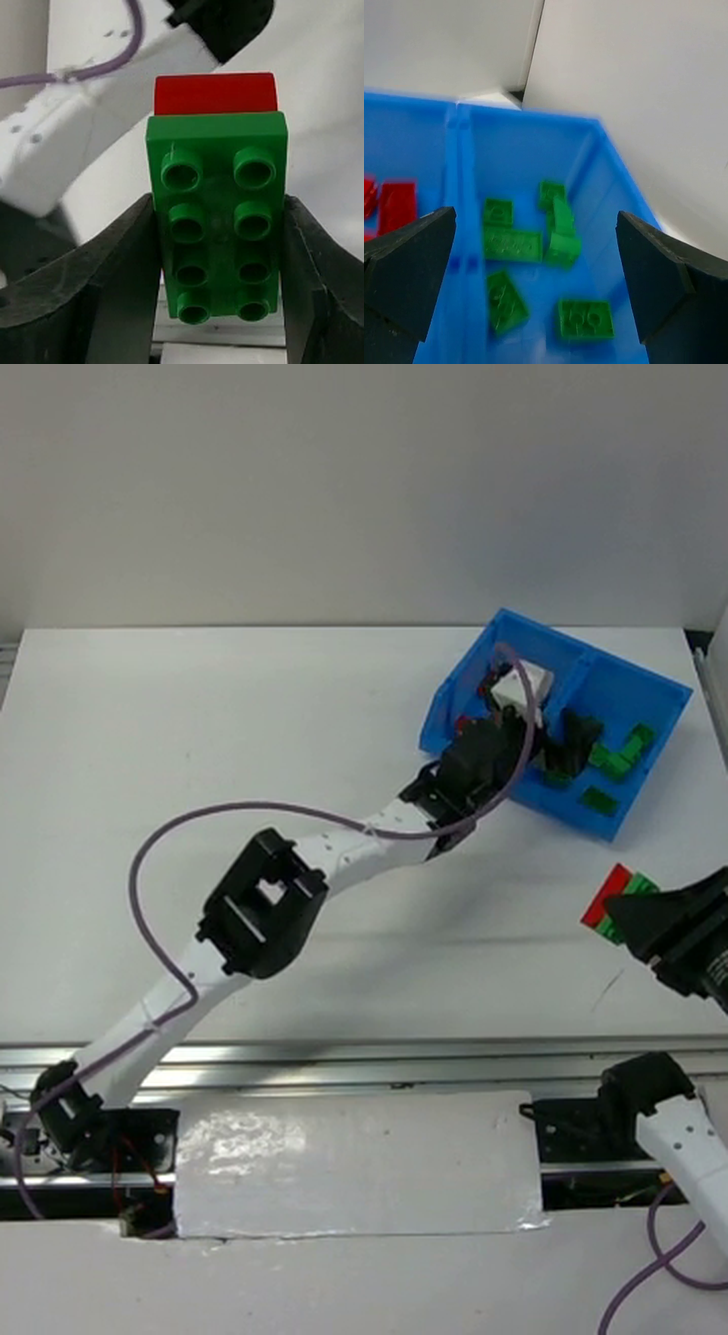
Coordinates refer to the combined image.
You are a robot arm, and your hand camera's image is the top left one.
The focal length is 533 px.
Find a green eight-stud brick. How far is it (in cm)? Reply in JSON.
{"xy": [218, 214], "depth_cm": 13.0}
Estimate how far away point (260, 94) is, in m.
0.134
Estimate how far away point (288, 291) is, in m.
0.115
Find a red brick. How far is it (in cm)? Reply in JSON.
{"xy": [215, 92], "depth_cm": 13.4}
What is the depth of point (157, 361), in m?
0.634
